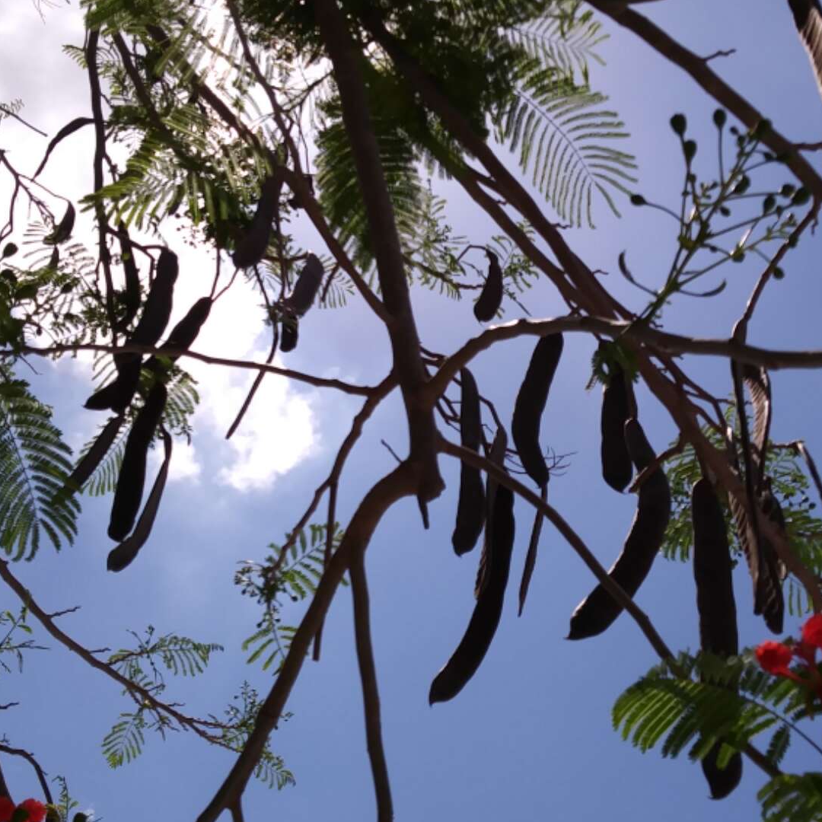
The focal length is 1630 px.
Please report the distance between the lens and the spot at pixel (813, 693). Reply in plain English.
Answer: Measured from the camera, the spot at pixel (813, 693) is 1.73 metres away.
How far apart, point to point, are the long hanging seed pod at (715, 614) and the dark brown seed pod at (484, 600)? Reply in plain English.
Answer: Taking depth into account, the long hanging seed pod at (715, 614) and the dark brown seed pod at (484, 600) are 0.44 metres apart.
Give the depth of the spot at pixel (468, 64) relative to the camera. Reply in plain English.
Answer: The camera is separated from the spot at pixel (468, 64) by 2.21 metres.
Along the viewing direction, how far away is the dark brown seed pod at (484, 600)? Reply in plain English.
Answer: Seen from the camera, the dark brown seed pod at (484, 600) lies at a depth of 2.59 metres.
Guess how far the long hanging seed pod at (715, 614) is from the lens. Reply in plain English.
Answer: The picture puts the long hanging seed pod at (715, 614) at a depth of 2.28 metres.
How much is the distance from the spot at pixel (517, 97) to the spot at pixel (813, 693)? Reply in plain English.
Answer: A string stretched from the spot at pixel (517, 97) to the spot at pixel (813, 693) would measure 1.00 metres.
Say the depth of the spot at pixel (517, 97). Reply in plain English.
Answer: The distance between the camera and the spot at pixel (517, 97) comes out to 2.31 metres.
